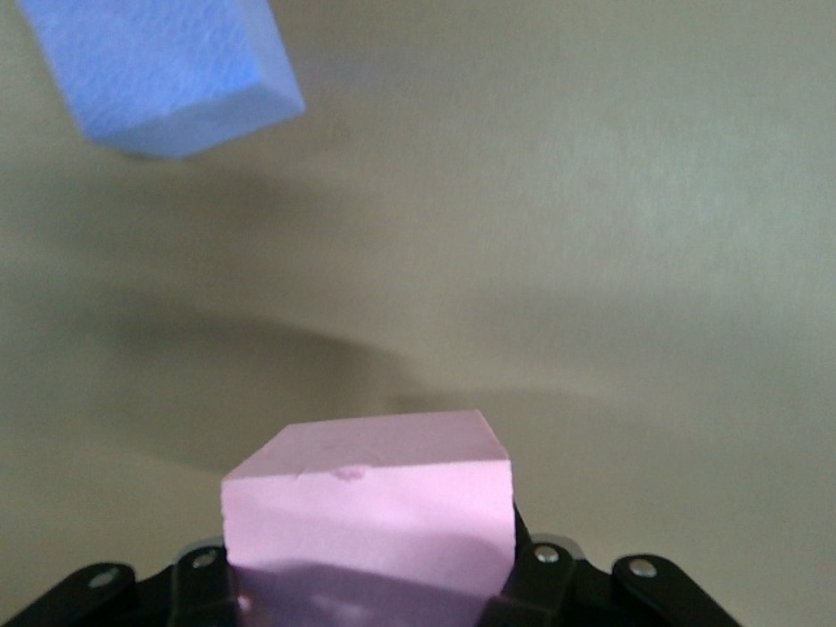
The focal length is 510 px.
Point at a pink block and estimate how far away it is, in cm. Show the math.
Position in the image: (363, 521)
Edge pixels: (225, 533), (512, 516)
Size in pixels = √((512 - 225)² + (533 - 516)²) = 288 px
Physical size ≈ 6.2 cm
Depth = focal length · physical size / size in pixels = 510 · 6.2 / 288 = 11.0 cm
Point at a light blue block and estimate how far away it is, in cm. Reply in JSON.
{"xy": [161, 77], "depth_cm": 14.5}
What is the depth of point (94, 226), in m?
0.215
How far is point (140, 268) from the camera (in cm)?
21.9
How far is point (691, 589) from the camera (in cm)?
9.8
